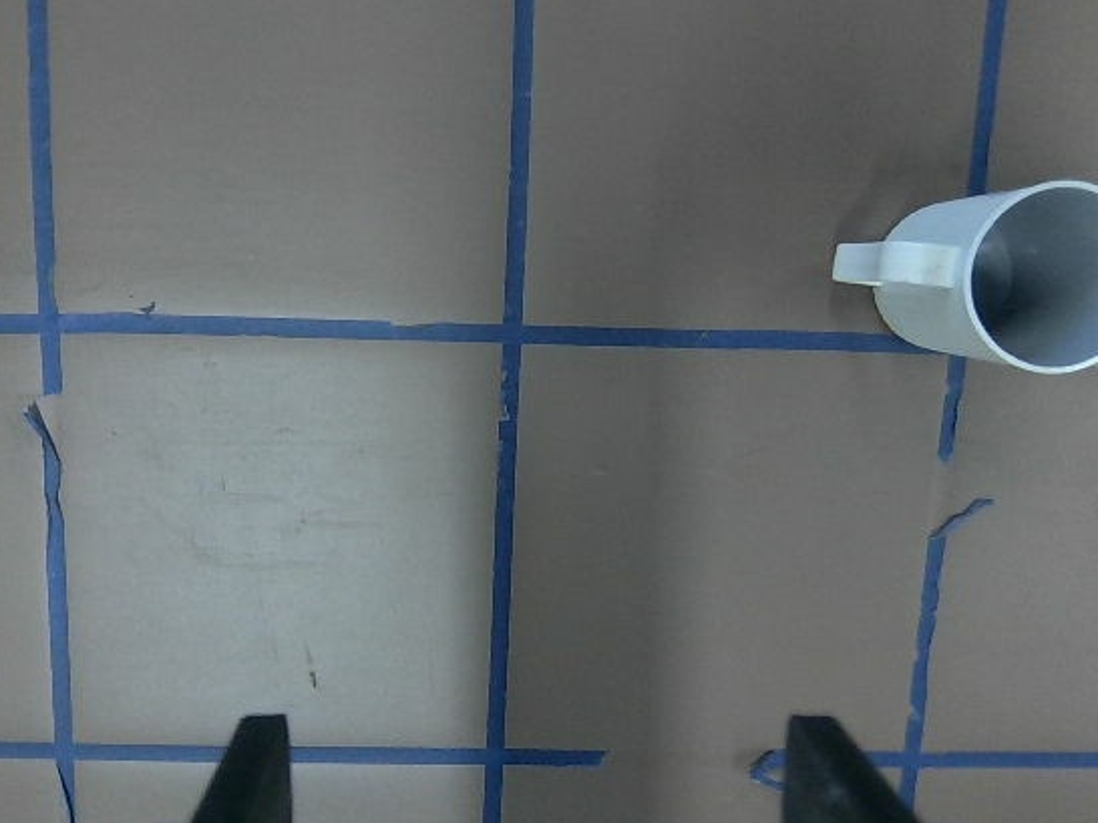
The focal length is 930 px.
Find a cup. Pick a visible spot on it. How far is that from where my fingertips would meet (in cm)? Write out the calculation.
Where the fingertips would meet: pixel (532, 748), depth ~ 16.0 cm
Cup: pixel (966, 254), depth ~ 39.7 cm
Forward = object depth - fingertip depth = 39.7 - 16.0 = 23.7 cm
Right of the fingertips ~ 20.4 cm
Down from the fingertips ~ -12.6 cm
Distance = sqrt(forward**2 + right**2 + down**2) = sqrt(23.7**2 + 20.4**2 + (-12.6)**2) = 33.7 cm
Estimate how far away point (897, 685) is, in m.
0.53
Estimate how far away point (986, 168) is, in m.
0.49
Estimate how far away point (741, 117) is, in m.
0.48
